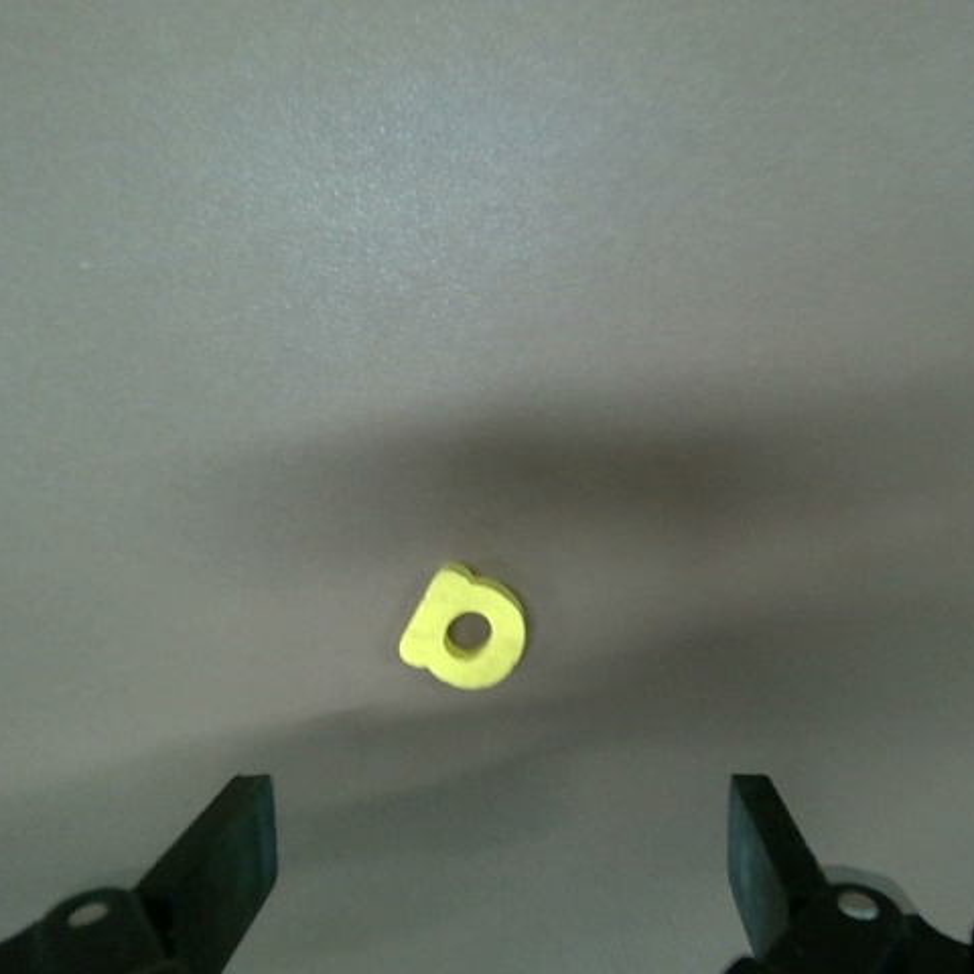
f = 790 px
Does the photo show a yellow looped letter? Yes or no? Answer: yes
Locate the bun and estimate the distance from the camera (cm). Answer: not found
